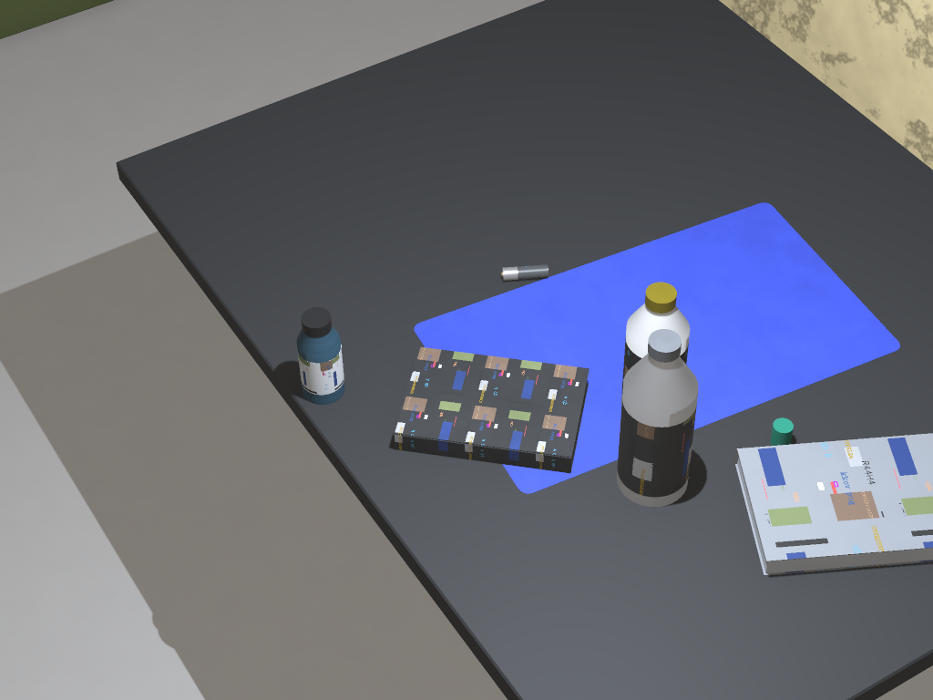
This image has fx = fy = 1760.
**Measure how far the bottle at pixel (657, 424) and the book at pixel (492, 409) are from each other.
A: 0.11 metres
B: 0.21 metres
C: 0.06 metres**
B

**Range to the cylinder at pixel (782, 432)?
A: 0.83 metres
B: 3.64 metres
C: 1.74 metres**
C

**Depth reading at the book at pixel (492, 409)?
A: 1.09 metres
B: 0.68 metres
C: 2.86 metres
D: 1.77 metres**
D

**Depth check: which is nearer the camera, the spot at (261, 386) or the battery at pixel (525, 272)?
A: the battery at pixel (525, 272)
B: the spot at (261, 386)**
A

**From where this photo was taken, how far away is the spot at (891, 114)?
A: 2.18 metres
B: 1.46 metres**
A

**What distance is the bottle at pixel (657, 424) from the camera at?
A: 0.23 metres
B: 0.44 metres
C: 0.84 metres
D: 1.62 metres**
D

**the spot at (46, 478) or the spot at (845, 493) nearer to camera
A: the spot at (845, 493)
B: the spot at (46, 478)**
A

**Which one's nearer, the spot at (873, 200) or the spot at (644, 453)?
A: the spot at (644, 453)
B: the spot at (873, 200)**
A

